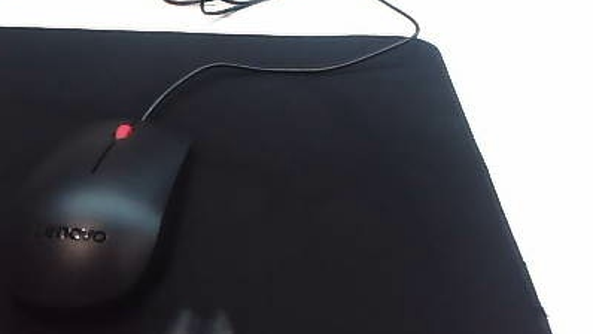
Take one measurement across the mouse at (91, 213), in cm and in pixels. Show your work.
Physical size ≈ 5.8 cm
Edges: (20, 191), (158, 235)
Size in the image = √((158 - 20)² + (235 - 191)²) = 145 px
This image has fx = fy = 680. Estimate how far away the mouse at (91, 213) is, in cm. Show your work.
Depth = focal length · physical size / size in the image = 680 · 5.8 / 145 = 27.2 cm
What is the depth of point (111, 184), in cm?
26.4
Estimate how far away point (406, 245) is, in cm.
28.0
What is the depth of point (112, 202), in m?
0.256
